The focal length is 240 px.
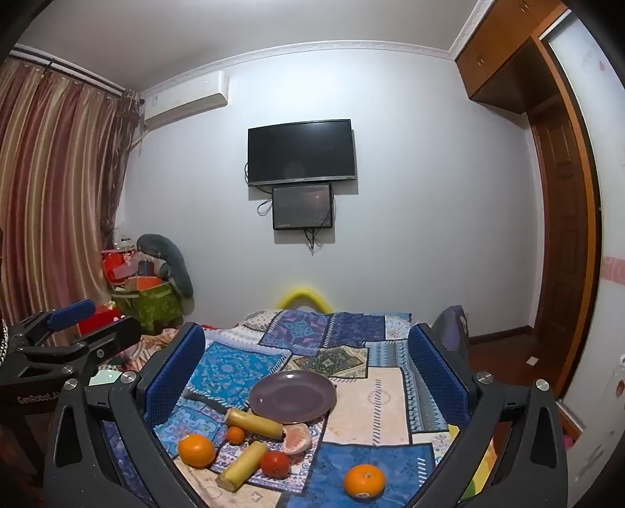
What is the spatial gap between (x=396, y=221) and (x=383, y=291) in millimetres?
487

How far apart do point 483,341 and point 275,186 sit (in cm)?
207.7

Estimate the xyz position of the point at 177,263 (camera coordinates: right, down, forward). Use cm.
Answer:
(-96.1, 3.1, 165.3)

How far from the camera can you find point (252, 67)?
1523 millimetres

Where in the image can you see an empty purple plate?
(293,396)

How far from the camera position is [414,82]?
1.380 metres

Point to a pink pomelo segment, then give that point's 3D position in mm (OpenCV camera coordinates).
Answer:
(297, 437), at (-13, 304, 332)

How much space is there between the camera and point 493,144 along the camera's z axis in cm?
134.4

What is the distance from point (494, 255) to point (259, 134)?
1986 millimetres

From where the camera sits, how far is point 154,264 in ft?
5.186

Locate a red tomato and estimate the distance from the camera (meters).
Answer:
(274, 464), 0.266 meters

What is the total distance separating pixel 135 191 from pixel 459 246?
277.9cm

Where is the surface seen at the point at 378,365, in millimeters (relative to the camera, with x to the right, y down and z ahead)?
(212, 307, 628)

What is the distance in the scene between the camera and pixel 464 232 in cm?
147.7

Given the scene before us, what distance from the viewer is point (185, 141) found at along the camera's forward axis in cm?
168.3

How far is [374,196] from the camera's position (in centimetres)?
154.5

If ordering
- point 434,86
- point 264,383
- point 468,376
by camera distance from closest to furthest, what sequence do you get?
point 468,376
point 264,383
point 434,86

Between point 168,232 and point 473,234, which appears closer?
point 473,234

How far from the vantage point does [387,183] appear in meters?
1.522

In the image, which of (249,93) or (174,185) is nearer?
(249,93)
